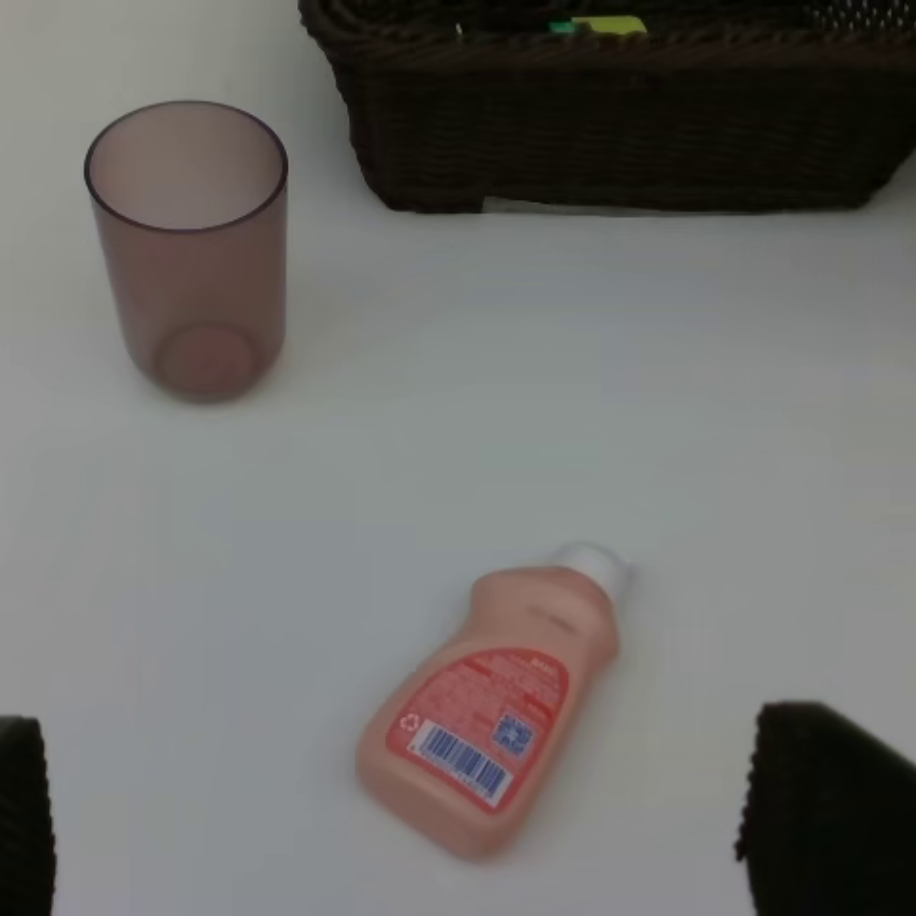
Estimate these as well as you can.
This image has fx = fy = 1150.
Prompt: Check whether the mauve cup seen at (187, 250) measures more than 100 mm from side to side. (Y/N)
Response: N

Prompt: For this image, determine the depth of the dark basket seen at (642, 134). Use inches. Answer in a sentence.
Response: Relative to the camera, the dark basket seen at (642, 134) sits at a depth of 19.2 in.

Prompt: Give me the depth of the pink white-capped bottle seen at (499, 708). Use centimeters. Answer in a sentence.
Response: Seen from the camera, the pink white-capped bottle seen at (499, 708) lies at a depth of 36.2 cm.

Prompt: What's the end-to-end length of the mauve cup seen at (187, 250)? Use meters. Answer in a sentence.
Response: Taking its longest dimension, the mauve cup seen at (187, 250) measures about 0.111 m.

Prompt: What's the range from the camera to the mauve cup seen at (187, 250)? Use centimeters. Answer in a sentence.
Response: The mauve cup seen at (187, 250) lies at roughly 38.5 cm from the camera.

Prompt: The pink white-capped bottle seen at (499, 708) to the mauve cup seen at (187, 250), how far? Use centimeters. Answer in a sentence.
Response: As the crow flies, the pink white-capped bottle seen at (499, 708) to the mauve cup seen at (187, 250) is 18.0 cm.

